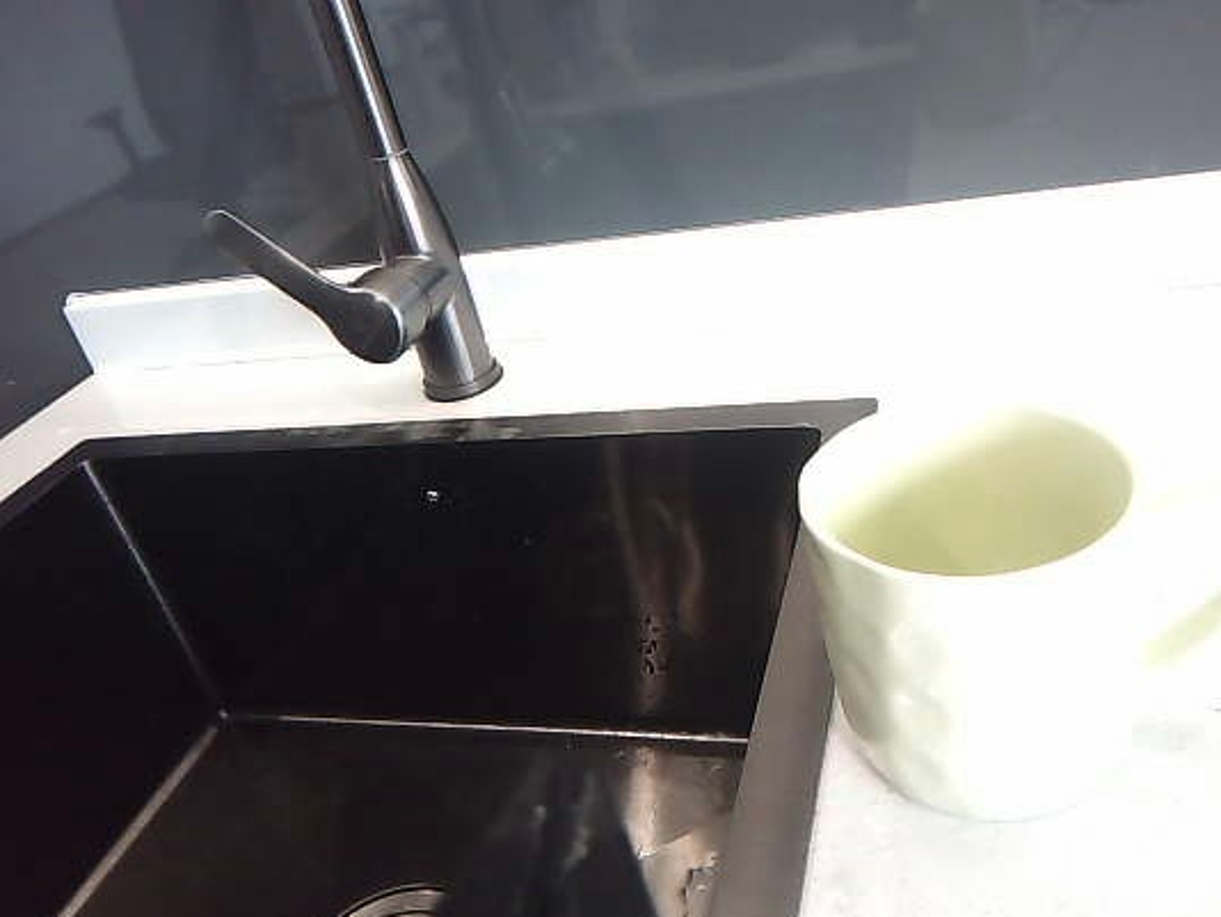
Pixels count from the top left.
Q: Looking at a transparency of this image from its reverse side, is the steel drain to the right or left?
Options: left | right
A: right
Q: Turn this photo 90° to the right: does the mug end up above or below the faucet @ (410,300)?
Options: above | below
A: below
Q: Going to the faucet after the mug, would the gripper head right or left?
Options: right | left
A: left
Q: Flicking between left and right images of a stereo camera here, which would appear to jump more: the steel drain or the mug?
Options: the steel drain | the mug
A: the mug
Q: If the camera moved only as far as the faucet is away, would it still fall short of the mug?
Options: yes | no
A: no
